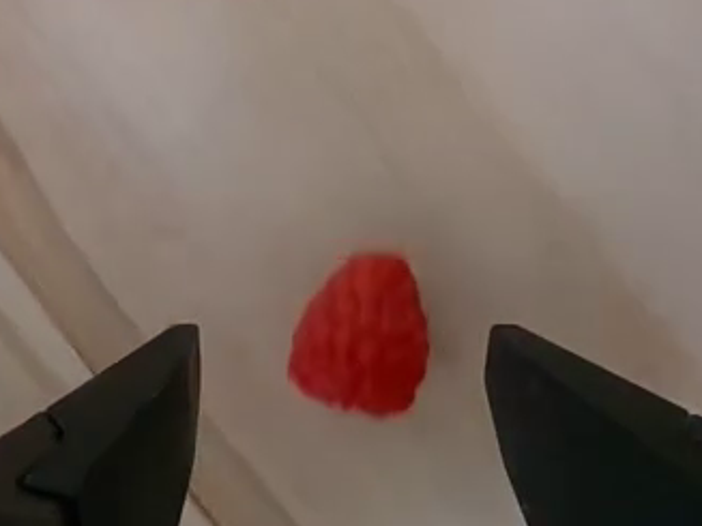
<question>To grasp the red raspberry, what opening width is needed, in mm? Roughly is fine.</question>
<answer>~22mm</answer>
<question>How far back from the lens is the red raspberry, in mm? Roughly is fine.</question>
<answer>~117mm</answer>
